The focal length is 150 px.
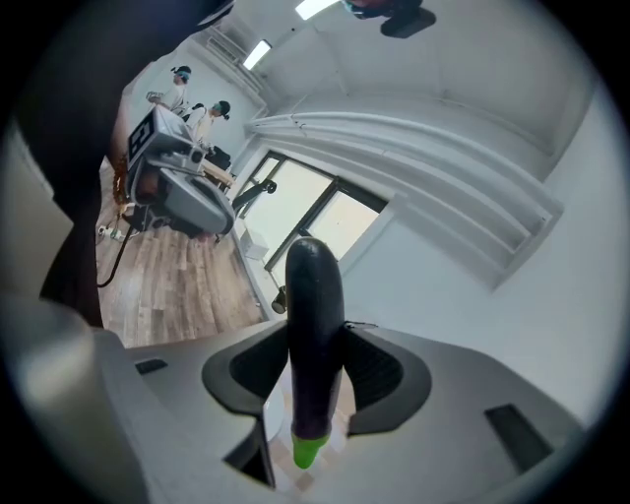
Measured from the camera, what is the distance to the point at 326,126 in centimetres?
145.8

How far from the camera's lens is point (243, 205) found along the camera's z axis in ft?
6.633

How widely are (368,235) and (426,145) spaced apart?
84.8cm

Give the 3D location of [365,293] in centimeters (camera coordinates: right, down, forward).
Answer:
(41.8, 38.1, 117.8)

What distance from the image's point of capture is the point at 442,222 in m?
0.981

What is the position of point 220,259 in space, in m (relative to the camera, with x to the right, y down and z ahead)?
(-1.286, 0.149, 1.816)

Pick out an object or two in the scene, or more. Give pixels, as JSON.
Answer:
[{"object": "eggplant", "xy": [313, 296]}]

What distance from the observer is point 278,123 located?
204.9 centimetres

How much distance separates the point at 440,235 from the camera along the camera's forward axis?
97.2 centimetres

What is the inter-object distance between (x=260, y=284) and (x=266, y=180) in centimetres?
157.5

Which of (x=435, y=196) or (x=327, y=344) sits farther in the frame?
(x=435, y=196)

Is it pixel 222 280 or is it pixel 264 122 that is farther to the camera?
pixel 264 122

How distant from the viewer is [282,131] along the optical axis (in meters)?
2.384

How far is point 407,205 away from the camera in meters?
1.173

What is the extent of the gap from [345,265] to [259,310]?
3.757 ft

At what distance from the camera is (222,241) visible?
7.061ft

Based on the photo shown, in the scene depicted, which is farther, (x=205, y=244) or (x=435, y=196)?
(x=205, y=244)

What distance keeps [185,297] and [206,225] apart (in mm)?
1445
